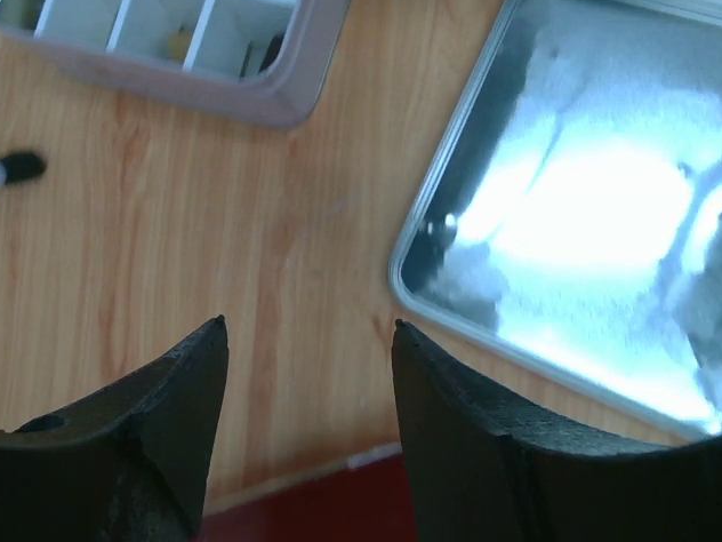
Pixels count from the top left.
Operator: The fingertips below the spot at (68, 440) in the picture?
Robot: no
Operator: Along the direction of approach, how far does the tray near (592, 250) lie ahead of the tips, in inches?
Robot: 2.9 in
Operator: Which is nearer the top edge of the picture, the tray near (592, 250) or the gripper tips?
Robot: the tray near (592, 250)
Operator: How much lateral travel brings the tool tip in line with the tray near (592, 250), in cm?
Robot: right 13.2 cm
